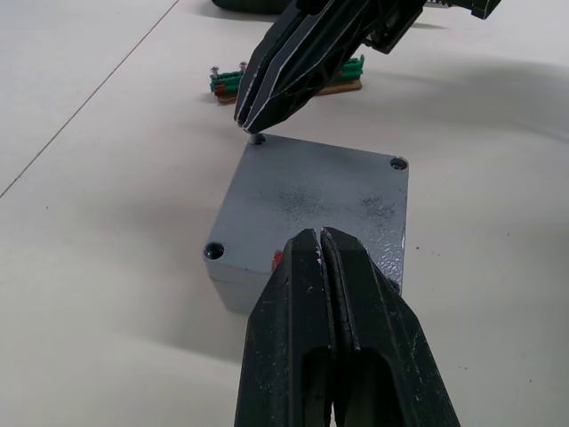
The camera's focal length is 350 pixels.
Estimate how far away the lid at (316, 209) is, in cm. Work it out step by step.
Real size ≈ 7.0 cm
Edge pixels: (221, 205), (406, 214)
Apparent size = √((406 - 221)² + (214 - 205)²) = 185 px
Distance from the camera = focal length × real size / apparent size = 350 × 7.0 / 185 = 13.2 cm
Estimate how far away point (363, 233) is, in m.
0.12
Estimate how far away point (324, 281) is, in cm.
6.9
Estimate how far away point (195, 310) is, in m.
0.16
